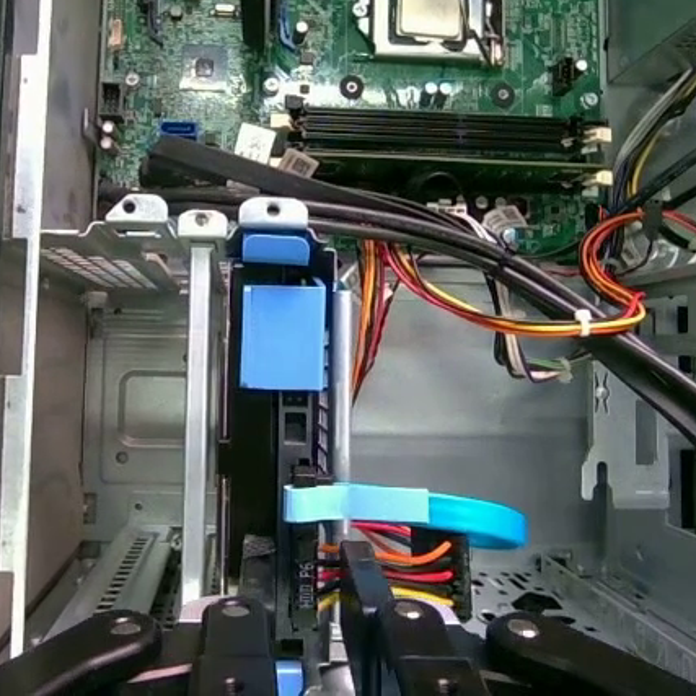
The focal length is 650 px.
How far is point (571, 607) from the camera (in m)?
0.263
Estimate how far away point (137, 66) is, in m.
0.308
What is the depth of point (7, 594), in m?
0.146
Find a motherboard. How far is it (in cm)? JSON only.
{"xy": [409, 56], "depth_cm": 31.1}
